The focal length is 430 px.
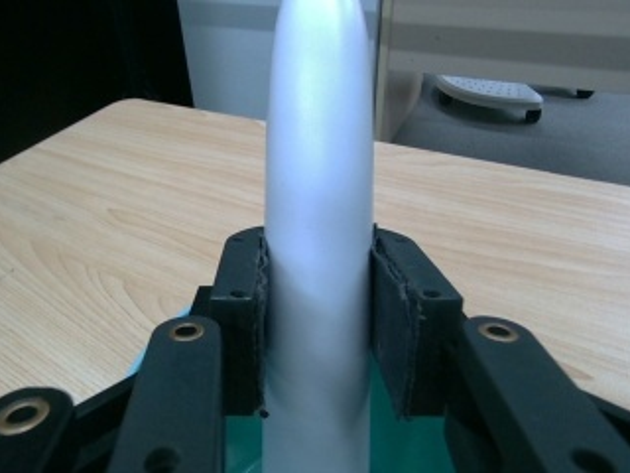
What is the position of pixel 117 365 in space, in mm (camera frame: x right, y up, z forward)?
(-106, -69, 221)

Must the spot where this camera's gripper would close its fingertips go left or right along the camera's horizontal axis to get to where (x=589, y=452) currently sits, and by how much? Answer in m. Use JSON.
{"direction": "right", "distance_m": 0.031}

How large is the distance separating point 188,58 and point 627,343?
136.4 cm

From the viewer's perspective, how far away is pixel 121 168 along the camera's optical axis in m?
0.380

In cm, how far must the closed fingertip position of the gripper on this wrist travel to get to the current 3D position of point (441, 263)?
18.3

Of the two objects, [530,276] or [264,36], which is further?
[264,36]

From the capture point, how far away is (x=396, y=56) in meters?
1.237

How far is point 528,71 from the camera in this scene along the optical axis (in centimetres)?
113.3

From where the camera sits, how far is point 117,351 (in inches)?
8.95

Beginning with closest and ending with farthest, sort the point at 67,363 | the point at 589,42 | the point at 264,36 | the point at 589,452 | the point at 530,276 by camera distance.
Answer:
the point at 589,452 < the point at 67,363 < the point at 530,276 < the point at 589,42 < the point at 264,36

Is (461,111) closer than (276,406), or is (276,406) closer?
(276,406)

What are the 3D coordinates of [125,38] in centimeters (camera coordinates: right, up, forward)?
(-52.9, 55.2, 114.5)

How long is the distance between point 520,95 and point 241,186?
1578 millimetres

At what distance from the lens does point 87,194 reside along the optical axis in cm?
34.8

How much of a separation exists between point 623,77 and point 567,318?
3.557 ft

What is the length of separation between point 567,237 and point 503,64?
3.330 feet

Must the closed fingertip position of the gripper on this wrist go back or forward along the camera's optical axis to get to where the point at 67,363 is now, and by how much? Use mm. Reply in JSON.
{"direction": "forward", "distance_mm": 109}

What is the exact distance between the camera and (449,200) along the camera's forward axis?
1.080 feet

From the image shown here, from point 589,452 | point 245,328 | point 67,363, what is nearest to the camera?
point 589,452

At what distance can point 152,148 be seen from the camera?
0.407 meters

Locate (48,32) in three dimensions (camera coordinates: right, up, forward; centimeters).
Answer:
(-62.9, 48.1, 95.2)

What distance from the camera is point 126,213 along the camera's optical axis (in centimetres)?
32.4

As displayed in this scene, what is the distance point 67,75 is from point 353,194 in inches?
47.18

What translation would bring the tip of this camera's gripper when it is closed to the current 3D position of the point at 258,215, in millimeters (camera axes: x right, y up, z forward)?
(-42, 22, 207)

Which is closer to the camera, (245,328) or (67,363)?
(245,328)

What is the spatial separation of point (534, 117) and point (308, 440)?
1.881 meters

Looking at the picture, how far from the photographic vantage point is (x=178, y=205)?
332 mm
